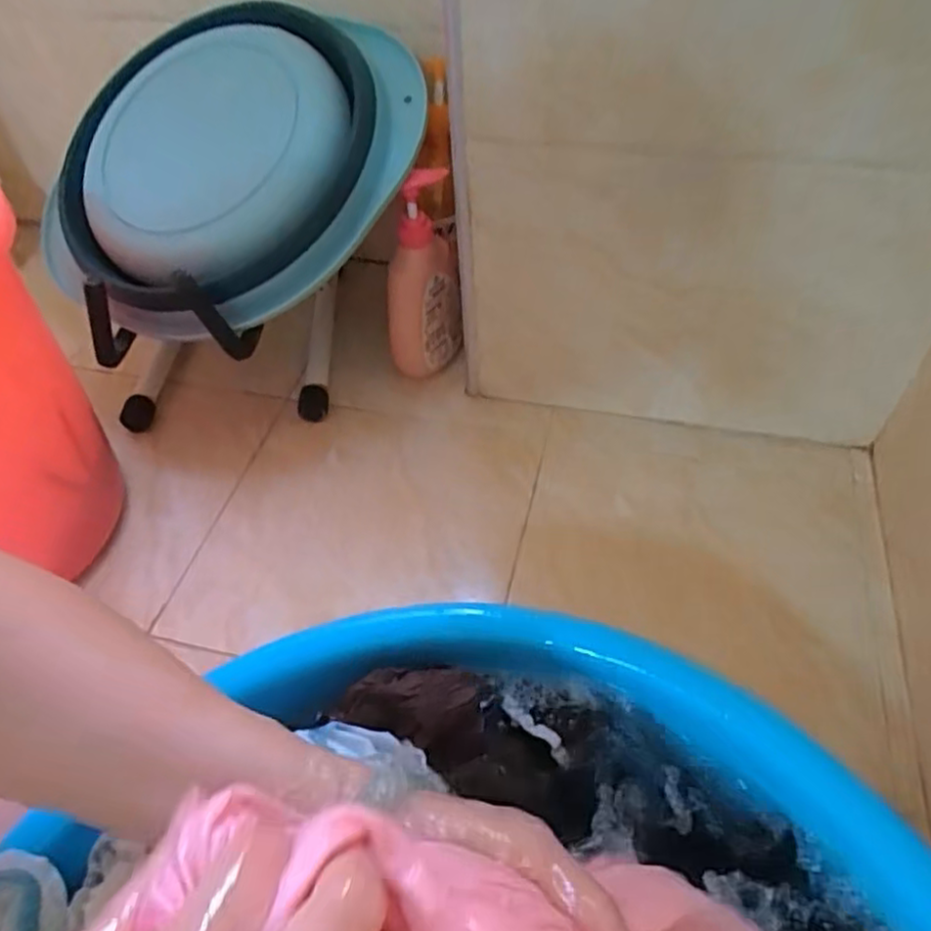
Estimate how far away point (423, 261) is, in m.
0.683
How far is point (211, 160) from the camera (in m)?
0.634
